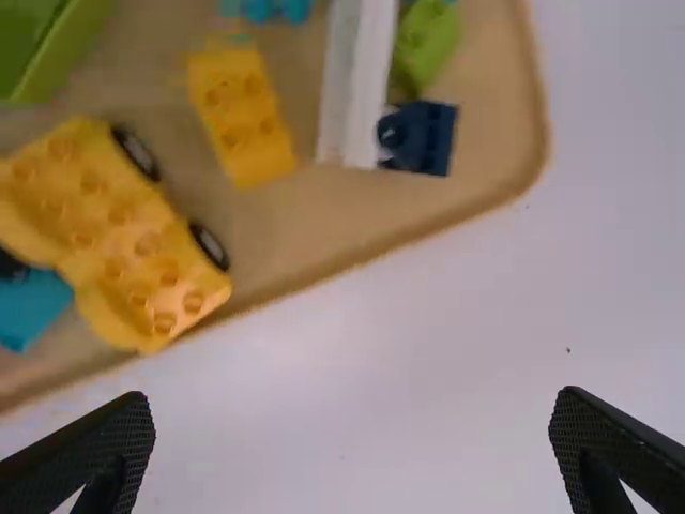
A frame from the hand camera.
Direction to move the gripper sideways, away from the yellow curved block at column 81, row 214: right.
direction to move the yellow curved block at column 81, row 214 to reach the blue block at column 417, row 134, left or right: right
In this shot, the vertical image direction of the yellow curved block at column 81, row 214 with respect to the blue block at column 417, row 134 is down.
